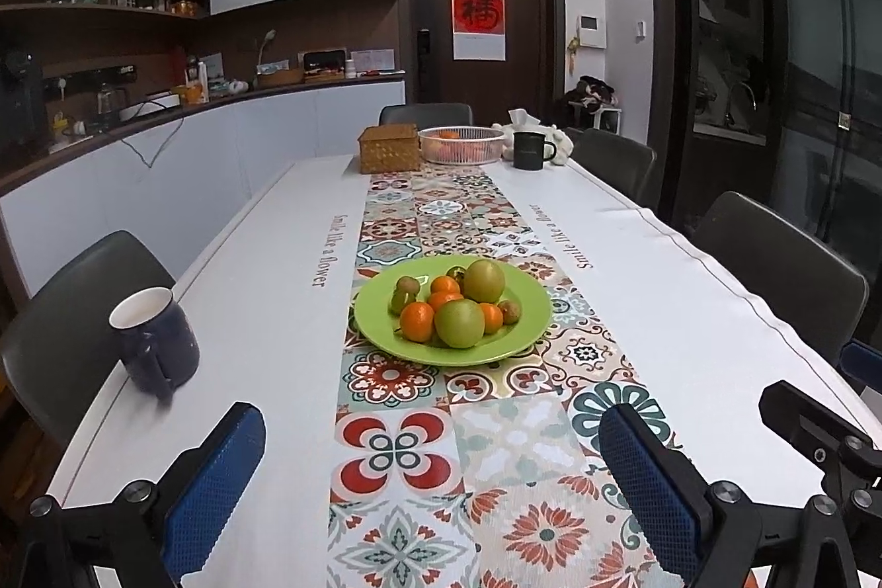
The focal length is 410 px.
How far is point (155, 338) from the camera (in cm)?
32.1
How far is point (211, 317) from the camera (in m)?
0.469
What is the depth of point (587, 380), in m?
0.360
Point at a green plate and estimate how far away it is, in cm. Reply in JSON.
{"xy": [375, 323], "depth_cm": 42.7}
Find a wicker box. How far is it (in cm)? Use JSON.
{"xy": [387, 147], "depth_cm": 99.5}
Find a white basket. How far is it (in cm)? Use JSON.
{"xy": [475, 147], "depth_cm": 105.5}
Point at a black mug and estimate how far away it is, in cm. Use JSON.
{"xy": [159, 344], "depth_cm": 32.5}
